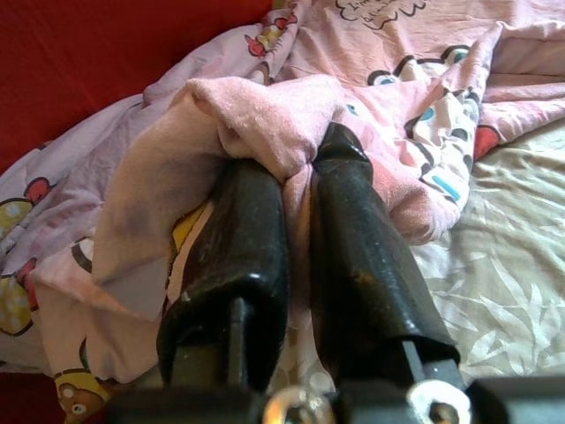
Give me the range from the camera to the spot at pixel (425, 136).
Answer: about 16 inches
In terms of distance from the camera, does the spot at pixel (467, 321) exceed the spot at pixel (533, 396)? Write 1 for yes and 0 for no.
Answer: 1
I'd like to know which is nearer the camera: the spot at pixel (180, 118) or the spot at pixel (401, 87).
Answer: the spot at pixel (180, 118)
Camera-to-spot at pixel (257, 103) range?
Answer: about 3 inches
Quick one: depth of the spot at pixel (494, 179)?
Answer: about 17 inches
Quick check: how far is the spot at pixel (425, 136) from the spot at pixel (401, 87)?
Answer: about 4 inches
